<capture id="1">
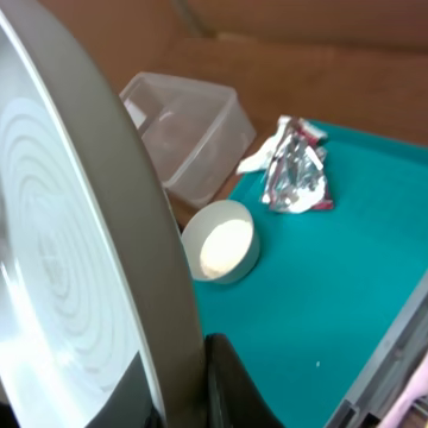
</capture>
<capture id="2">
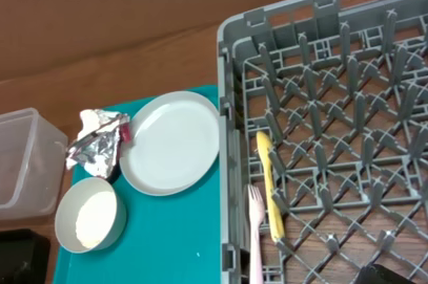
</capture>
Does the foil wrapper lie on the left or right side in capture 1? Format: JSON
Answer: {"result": "right"}
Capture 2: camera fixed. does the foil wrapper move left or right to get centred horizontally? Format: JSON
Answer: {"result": "right"}
